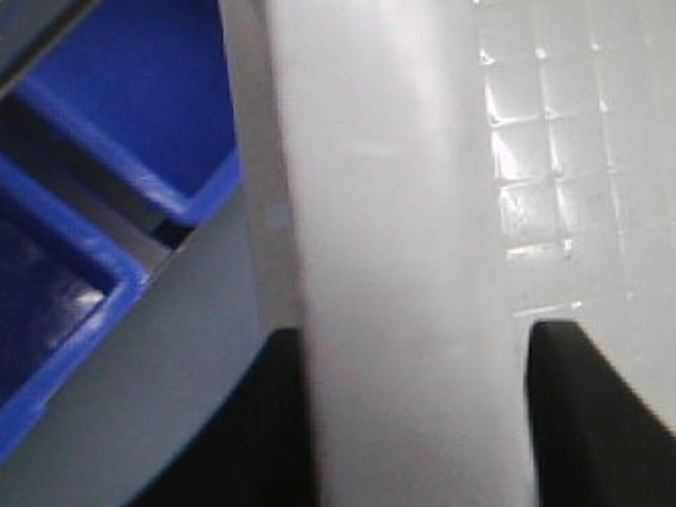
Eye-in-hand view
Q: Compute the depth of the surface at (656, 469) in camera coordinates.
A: 8.6cm
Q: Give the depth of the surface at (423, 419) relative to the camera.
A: 9.0cm
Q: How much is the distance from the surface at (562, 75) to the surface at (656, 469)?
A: 21.9cm
